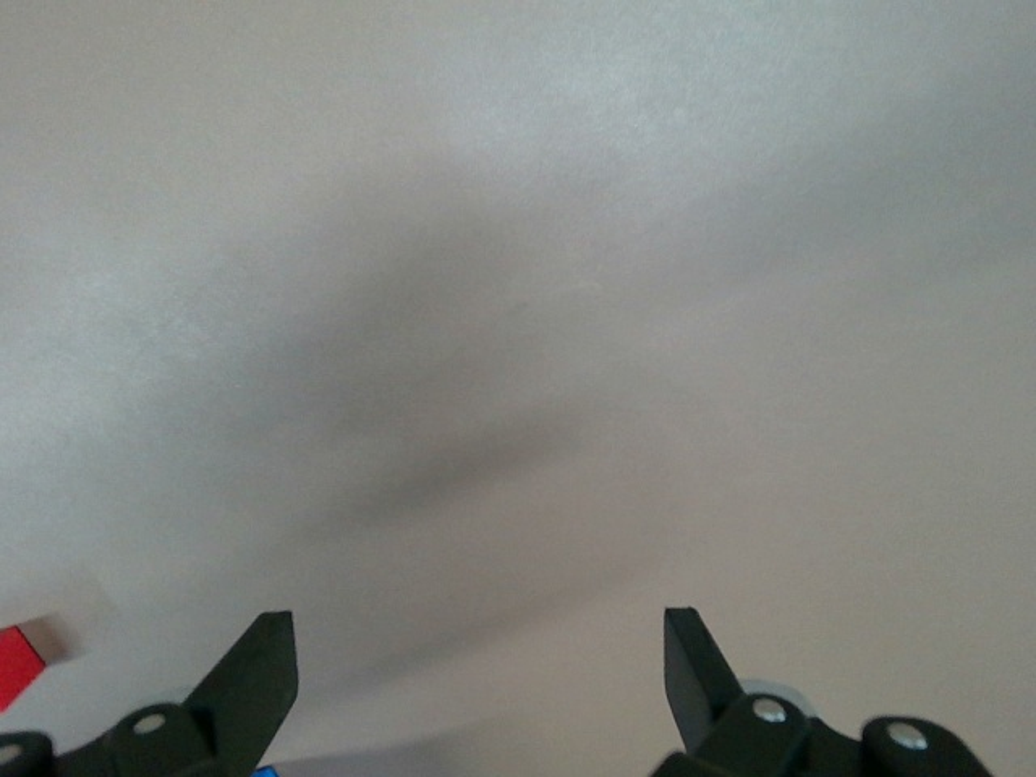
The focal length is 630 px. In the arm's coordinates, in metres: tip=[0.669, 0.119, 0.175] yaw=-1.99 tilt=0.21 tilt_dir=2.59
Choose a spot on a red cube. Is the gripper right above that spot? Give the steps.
Red cube: pixel (23, 664)
Spot straight below the gripper: (507, 393)
Gap right in the picture: about -0.298 m
Gap up in the picture: about -0.168 m
Picture right, in the arm's axes = (cos(yaw), sin(yaw)) = (cos(-1.99), sin(-1.99)) = (-0.407, -0.913)
Picture up, in the arm's axes = (-sin(yaw), cos(yaw)) = (0.913, -0.407)
Move = gap right * picture right + gap up * picture up = -0.298 * (-0.407, -0.913) + (-0.168) * (0.913, -0.407) = (-0.032, 0.340) m
Target = tip + move = (0.669, 0.119) + (-0.032, 0.340) = (0.637, 0.459) m
Length of the move = sqrt((-0.032)^2 + 0.340^2) = 0.342 m
Lined up (within 0.02 m)? 0.342 >= 0.02, so no
